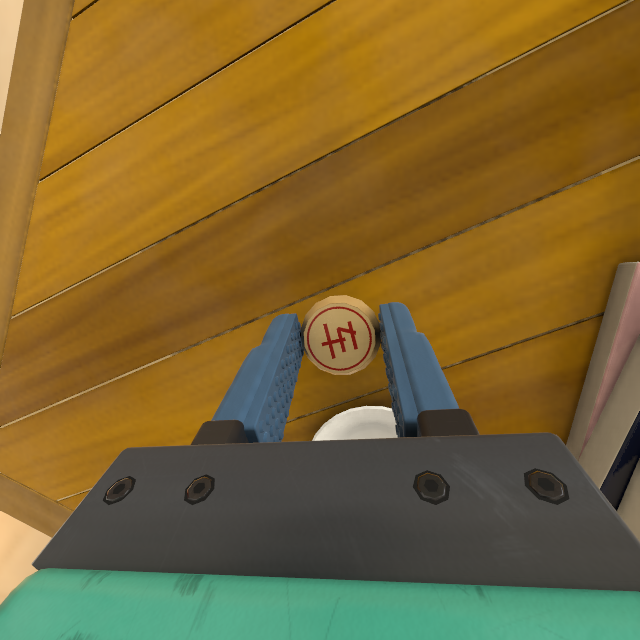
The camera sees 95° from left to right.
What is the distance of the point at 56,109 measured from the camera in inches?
7.25

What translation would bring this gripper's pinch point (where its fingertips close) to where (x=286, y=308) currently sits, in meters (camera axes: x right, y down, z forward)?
(-0.029, -0.010, 0.060)

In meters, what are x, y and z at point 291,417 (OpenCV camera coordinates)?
(-0.019, 0.064, 0.190)

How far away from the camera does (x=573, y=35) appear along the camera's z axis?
0.467ft

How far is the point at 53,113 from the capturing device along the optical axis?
0.185 metres

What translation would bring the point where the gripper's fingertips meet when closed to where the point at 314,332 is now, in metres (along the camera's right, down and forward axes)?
(-0.010, 0.002, -0.008)

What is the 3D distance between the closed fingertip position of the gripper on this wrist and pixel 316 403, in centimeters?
8.3

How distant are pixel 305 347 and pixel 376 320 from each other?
3.0 centimetres

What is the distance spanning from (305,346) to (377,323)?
3.0 cm

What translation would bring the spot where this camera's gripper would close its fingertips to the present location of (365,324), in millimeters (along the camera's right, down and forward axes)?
(9, -1, -11)

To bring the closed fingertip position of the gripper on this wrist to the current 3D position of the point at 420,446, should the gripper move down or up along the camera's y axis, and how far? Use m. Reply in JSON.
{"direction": "down", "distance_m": 0.017}

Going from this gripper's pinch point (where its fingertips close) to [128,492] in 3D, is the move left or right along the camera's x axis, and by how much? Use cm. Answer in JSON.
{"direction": "left", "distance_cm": 4.0}

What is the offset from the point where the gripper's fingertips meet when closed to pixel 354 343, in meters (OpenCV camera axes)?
(0.005, 0.006, -0.010)

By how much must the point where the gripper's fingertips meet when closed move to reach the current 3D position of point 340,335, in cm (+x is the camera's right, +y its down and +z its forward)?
(0.0, 0.3, -0.9)

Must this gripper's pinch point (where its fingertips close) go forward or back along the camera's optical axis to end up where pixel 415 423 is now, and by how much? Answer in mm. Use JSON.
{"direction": "back", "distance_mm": 59}

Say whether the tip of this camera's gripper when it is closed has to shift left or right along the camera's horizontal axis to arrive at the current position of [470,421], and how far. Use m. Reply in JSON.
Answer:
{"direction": "right", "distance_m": 0.021}

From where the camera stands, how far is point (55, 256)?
19.8 cm

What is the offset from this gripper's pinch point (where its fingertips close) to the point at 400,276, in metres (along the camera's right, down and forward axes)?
(0.039, -0.028, 0.048)

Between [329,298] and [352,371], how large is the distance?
0.099 ft

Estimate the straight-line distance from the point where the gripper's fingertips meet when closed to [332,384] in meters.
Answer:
0.073
